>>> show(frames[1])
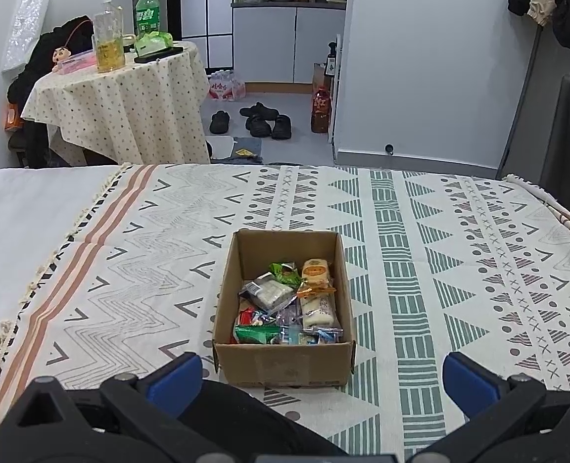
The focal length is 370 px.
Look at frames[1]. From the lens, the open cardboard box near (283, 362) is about 37.7 centimeters away.
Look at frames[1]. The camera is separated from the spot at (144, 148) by 101.5 centimeters.
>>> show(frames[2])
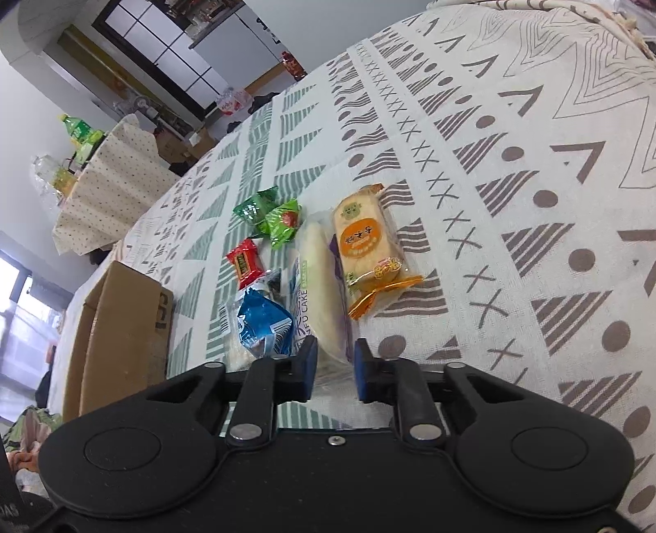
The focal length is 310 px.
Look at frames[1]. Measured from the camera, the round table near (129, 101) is 91.1 centimeters away.
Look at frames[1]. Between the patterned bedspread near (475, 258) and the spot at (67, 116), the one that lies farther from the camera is the spot at (67, 116).
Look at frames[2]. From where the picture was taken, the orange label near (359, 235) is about 19.6 centimeters away.
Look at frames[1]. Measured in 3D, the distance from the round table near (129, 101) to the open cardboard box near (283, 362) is 85.1 centimeters.
